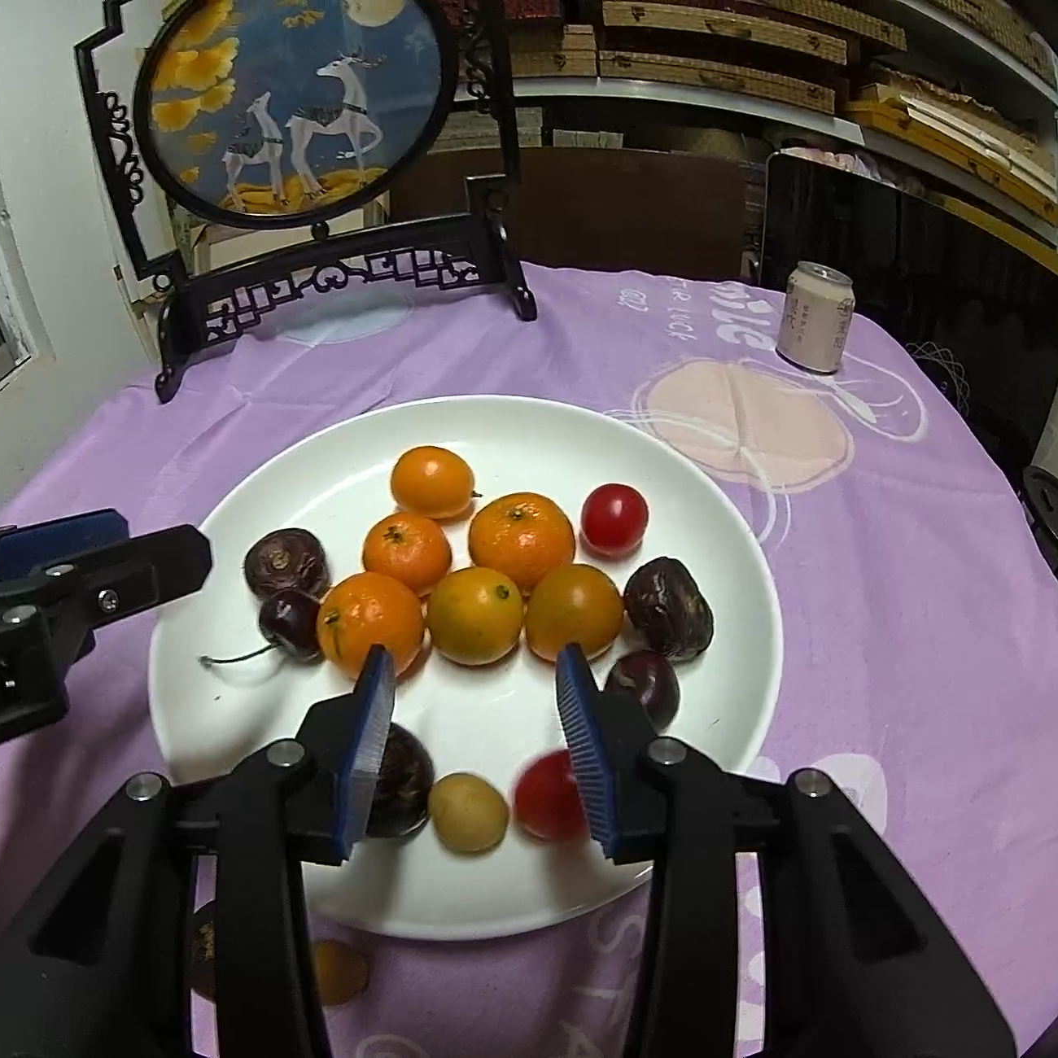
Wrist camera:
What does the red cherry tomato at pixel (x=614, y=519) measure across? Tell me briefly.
Just about 3.0cm.

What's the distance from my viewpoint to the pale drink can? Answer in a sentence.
It's 32.0cm away.

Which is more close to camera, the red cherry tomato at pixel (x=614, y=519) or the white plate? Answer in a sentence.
The red cherry tomato sits closer.

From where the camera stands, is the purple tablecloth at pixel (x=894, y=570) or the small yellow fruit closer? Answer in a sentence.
I'd say the small yellow fruit.

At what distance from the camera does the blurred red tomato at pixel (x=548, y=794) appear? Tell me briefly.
Estimated at 12.5cm.

